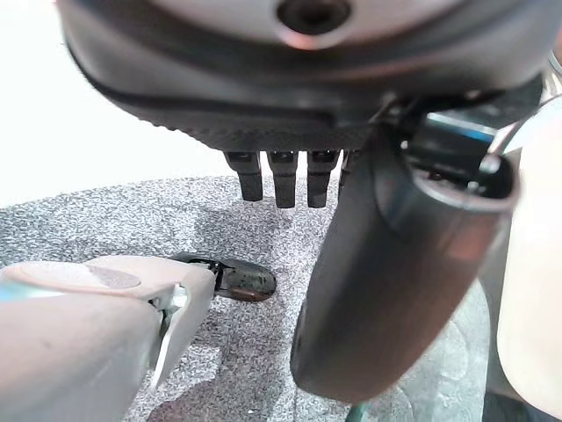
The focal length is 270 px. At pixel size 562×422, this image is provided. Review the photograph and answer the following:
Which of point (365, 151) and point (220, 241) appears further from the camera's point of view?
point (220, 241)

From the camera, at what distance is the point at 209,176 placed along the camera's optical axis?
476 millimetres

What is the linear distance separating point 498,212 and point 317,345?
0.054m

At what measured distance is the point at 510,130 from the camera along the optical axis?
22.6cm

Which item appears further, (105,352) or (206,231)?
(206,231)

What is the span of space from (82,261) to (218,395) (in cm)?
30.4

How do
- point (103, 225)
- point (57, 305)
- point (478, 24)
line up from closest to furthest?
point (478, 24) → point (57, 305) → point (103, 225)

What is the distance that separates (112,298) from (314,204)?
13.0cm

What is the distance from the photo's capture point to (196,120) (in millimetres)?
63

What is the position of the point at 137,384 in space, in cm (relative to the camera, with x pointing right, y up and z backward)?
(-8.7, -9.0, -14.8)

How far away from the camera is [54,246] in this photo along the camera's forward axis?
0.414 m

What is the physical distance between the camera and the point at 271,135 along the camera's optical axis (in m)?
0.074

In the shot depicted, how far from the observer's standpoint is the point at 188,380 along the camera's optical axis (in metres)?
0.429

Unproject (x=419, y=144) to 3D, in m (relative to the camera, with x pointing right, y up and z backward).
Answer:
(0.024, 0.015, -0.052)

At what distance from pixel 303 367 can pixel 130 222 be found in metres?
0.454

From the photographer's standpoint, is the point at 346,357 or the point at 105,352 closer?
the point at 346,357

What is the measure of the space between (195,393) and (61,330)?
0.419 meters

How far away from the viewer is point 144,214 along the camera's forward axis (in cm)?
44.9

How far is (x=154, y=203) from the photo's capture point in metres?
0.454

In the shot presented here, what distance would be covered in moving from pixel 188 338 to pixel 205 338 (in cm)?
23.7

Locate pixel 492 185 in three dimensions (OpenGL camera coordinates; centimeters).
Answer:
(3.8, 0.7, -5.1)

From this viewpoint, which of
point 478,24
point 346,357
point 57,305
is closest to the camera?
point 478,24

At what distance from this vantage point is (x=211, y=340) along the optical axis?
445mm
